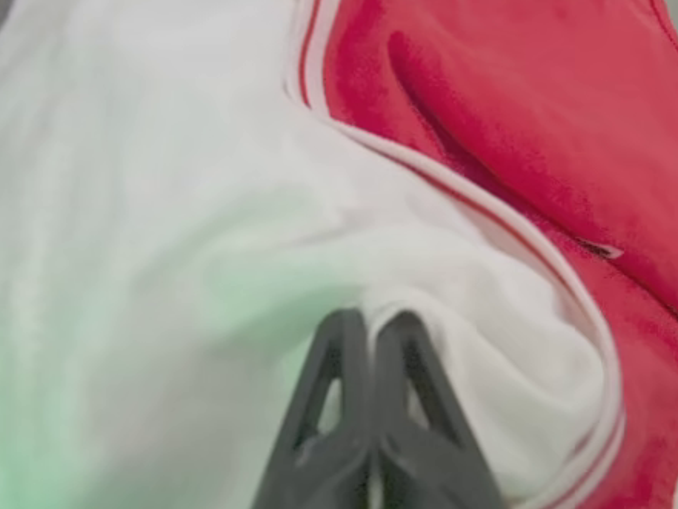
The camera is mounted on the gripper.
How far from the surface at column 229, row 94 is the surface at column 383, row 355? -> Looks like 5.8 centimeters.
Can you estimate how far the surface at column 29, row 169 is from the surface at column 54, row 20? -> Just about 3.0 centimeters.
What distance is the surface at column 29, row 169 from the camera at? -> 11.4 centimeters from the camera.
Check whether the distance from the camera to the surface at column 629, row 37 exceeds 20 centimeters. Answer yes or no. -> Yes
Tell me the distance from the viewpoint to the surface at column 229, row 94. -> Roughly 12.7 centimeters.
